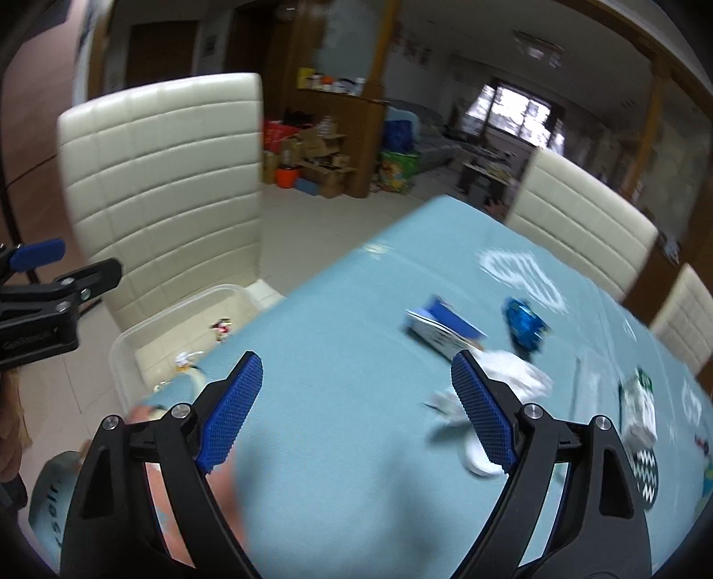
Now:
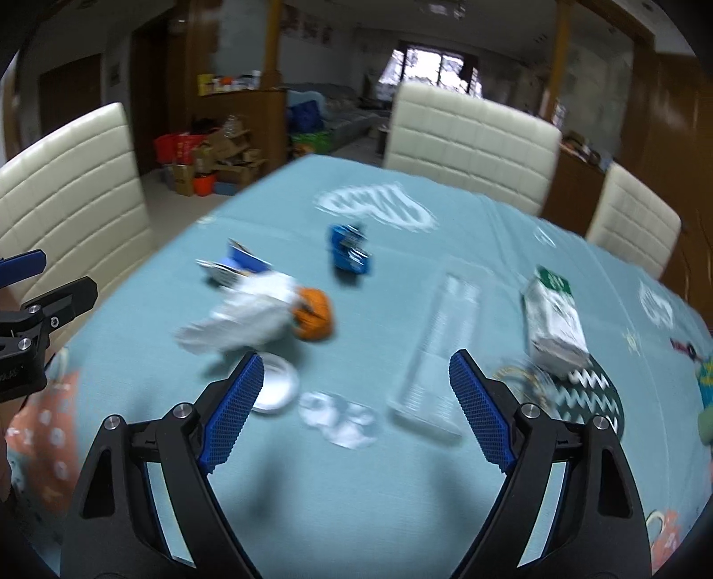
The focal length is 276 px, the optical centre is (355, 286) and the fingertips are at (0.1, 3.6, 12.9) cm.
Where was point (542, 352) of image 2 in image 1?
[634, 436]
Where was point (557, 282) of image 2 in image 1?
[646, 381]
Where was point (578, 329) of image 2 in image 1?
[653, 420]
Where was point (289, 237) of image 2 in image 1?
[469, 297]
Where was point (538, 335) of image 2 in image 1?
[634, 422]
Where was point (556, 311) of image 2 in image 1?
[645, 405]
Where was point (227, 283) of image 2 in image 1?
[438, 344]
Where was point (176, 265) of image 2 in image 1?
[363, 300]
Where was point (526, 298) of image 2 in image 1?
[624, 389]
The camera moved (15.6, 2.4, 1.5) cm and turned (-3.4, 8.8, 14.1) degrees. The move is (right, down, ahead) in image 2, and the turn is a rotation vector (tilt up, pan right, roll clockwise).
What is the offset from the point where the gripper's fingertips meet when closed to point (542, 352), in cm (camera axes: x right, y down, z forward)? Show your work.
In image 1: (634, 436)
Lens distortion: too large to triangulate
Depth ≈ 18.1 cm
Right of the camera ≈ 15.2 cm
Down from the camera ≈ 5.4 cm
Offset = (right, down, depth) - fingertips = (15.2, 5.4, 18.1) - (0.1, 3.6, 12.9) = (15.1, 1.8, 5.2) cm
If I closed now, would that point be between the fingertips? no
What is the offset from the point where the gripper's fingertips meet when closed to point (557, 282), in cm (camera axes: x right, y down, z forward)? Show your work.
In image 1: (646, 381)
Lens distortion: too large to triangulate
Depth ≈ 22.9 cm
Right of the camera ≈ 20.8 cm
Down from the camera ≈ -0.4 cm
Offset = (right, down, depth) - fingertips = (20.8, -0.4, 22.9) - (0.1, 3.6, 12.9) = (20.7, -4.0, 10.0) cm
If I closed now, would that point be between the fingertips? no
